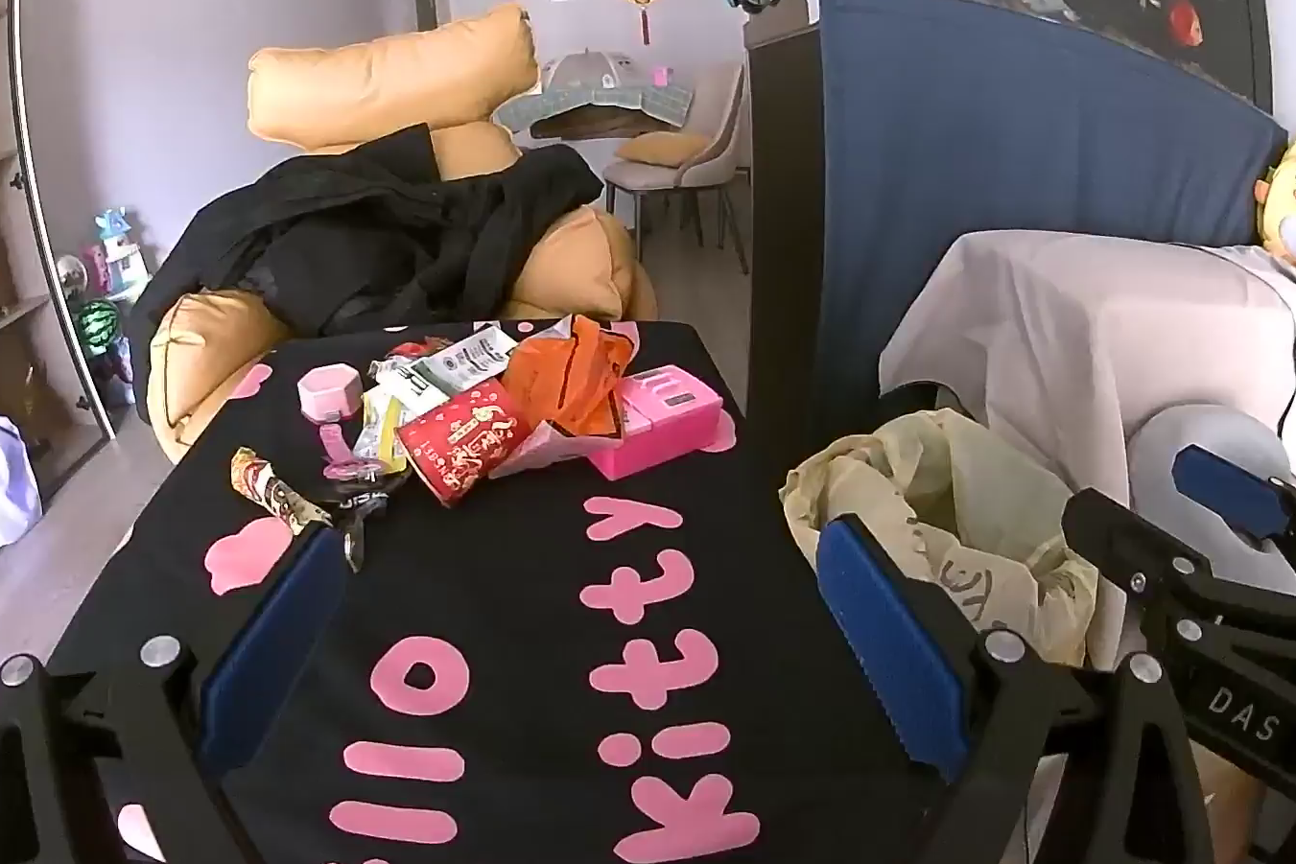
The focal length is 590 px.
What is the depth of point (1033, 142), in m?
0.495
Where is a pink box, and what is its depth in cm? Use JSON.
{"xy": [663, 417], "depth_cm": 45.4}
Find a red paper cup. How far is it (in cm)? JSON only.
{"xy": [459, 446], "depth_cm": 40.0}
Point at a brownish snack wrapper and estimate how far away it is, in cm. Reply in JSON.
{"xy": [274, 499], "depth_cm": 37.0}
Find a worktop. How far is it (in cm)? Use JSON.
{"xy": [490, 599], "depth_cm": 34.7}
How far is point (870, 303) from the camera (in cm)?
61.2
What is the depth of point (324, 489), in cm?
44.3
